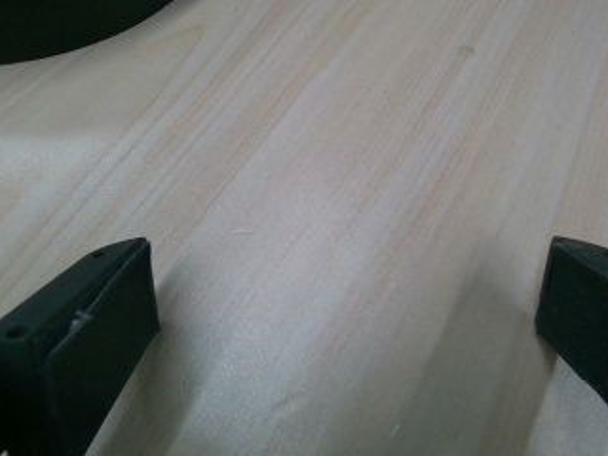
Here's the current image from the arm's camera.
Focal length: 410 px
**At what distance from the camera does the spot at pixel (263, 75) appear? Measure in millimetres.**
approx. 140 mm

**At what distance from the camera does the spot at pixel (105, 183) appear? Measure in millimetres.**
approx. 123 mm

**At what distance from the camera does the spot at pixel (342, 244) appear? Measure in millimetres.**
approx. 113 mm

**At what distance from the camera does the spot at pixel (78, 19) appear? Measure in millimetres.**
approx. 140 mm

